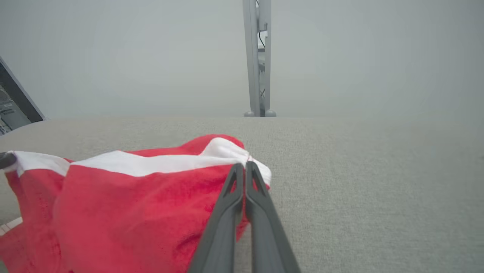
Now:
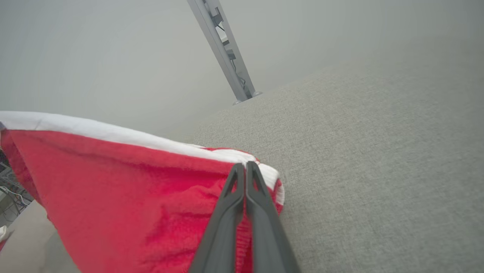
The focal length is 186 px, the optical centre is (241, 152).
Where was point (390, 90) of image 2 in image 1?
[389, 161]
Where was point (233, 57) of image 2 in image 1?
[262, 69]
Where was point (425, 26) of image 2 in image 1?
[434, 112]
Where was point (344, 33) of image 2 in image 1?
[365, 90]
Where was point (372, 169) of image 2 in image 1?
[355, 223]
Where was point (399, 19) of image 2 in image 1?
[415, 97]
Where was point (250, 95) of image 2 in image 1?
[263, 110]
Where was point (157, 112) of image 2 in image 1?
[172, 90]
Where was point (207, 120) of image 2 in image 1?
[222, 121]
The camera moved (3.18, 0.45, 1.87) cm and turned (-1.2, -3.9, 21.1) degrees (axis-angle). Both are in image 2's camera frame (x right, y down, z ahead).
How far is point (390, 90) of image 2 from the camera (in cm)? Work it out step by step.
Same point in image 1: (389, 161)
Lens distortion: small
Corrected for the turn = (389, 161) rotated by (1.2, 3.9, -21.1) degrees = (403, 98)
Disparity in x = 403 - 390 = 13 px
Pixels from centre = 403 - 241 = 162 px
Depth = (focal length · move right - pixels from centre · move ahead) / disparity = (186 · 3.18 - 162 · 1.87) / 13 = (591.48 - 302.94) / 13 = 288.54 / 13 = 22.2 cm
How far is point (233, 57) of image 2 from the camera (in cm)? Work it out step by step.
Same point in image 1: (262, 69)
Lens distortion: small
Corrected for the turn = (262, 69) rotated by (1.2, 3.9, -21.1) degrees = (242, 60)
Disparity in x = 242 - 233 = 9 px, too small to triangulate
Depth ≈ 57.7 cm
